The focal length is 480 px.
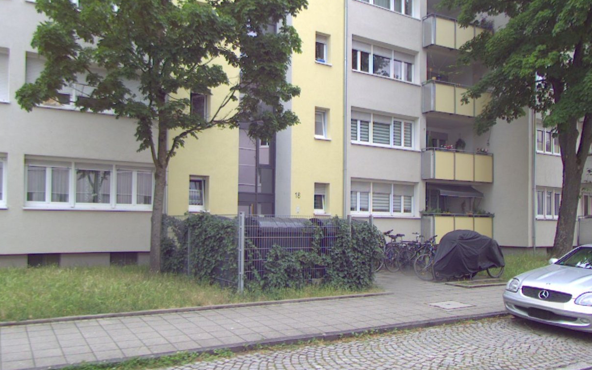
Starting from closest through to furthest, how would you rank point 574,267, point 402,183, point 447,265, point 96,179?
point 574,267
point 447,265
point 96,179
point 402,183

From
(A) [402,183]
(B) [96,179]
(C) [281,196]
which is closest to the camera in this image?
(B) [96,179]

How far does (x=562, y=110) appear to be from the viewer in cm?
1470

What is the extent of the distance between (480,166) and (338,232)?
14.6 meters

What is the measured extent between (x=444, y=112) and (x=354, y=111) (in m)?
4.92

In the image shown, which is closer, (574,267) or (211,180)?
(574,267)

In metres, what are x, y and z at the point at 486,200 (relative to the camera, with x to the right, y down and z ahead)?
(8.72, 0.71, 22.61)

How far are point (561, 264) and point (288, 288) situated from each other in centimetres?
464

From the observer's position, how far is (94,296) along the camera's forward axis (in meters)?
7.20

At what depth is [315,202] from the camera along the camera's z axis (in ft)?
62.0

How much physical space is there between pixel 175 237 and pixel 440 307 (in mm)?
7468

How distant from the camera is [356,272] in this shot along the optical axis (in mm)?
9940

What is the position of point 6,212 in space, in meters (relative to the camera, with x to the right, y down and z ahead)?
(-7.82, 0.71, 12.67)

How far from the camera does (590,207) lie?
996 inches

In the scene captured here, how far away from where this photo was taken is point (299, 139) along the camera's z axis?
17959mm

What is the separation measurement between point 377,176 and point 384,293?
1131 centimetres

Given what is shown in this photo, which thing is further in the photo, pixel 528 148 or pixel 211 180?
pixel 528 148

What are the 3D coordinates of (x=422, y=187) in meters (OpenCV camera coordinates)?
(5.51, 0.12, 21.48)

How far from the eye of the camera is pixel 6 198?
41.8ft

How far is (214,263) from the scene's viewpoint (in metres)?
9.59

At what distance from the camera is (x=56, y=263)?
36.4 ft

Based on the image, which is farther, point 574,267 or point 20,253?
point 20,253

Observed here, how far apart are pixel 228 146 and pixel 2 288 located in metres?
9.97
